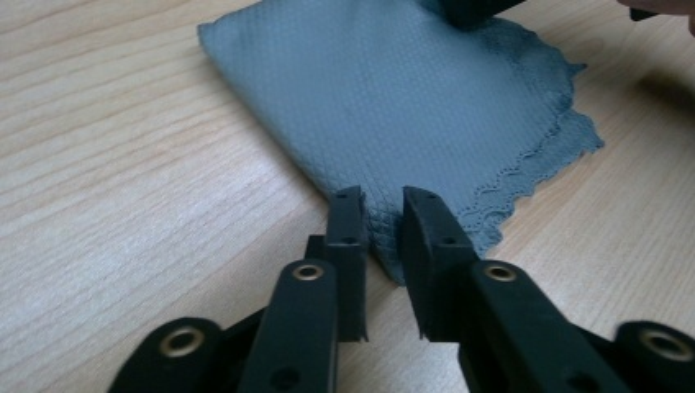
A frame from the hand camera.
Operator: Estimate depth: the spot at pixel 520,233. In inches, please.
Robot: The camera is 5.0 inches from the spot at pixel 520,233.
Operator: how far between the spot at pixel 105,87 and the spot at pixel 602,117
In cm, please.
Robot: Around 20.9 centimetres, point to point.
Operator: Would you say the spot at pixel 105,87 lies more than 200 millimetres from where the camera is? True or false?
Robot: false
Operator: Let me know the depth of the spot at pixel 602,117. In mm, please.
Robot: Close to 168 millimetres.
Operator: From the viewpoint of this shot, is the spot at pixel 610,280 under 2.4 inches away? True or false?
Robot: false
